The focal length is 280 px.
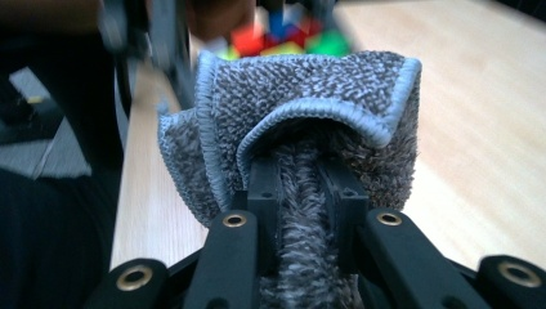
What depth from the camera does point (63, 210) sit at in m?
0.254

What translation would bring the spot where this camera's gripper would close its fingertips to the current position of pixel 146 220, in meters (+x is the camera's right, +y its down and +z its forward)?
(-0.097, 0.040, 0.083)

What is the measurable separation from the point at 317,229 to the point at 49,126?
1376 millimetres

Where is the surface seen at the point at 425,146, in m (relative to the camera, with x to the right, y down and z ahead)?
(0.138, -0.007, 0.251)

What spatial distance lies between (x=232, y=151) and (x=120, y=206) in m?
0.155

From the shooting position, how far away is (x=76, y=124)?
1.284 ft

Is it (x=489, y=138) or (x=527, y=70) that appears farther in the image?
(x=527, y=70)

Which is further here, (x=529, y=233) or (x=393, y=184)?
(x=529, y=233)

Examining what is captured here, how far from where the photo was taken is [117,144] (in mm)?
431

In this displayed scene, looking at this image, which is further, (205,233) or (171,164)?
(205,233)

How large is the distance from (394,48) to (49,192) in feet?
1.409

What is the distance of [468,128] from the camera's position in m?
0.268

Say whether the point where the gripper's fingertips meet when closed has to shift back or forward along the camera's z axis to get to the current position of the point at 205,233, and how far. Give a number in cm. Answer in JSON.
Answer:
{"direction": "forward", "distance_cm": 7.7}

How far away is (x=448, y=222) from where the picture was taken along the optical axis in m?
0.199

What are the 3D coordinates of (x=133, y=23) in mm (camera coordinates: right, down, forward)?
(-56, -53, 113)

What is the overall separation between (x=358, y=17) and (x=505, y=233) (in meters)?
0.372

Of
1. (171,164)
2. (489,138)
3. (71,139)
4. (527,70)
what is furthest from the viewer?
(71,139)

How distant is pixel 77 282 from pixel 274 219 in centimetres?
22.8

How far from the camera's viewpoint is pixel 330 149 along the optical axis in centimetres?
9.5

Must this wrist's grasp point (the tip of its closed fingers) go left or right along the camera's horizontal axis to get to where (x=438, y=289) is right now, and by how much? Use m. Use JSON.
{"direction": "right", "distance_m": 0.020}

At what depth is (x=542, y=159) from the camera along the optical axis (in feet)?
0.793

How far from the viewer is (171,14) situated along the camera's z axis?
11.2cm

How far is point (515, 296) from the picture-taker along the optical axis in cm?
5.0

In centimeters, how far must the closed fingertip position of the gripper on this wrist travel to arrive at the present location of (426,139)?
19.7

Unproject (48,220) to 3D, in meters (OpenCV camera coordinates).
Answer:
(-0.188, 0.056, 0.233)

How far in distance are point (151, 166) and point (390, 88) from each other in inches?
8.00

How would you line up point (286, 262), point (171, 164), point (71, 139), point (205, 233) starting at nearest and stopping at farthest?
point (286, 262)
point (171, 164)
point (205, 233)
point (71, 139)
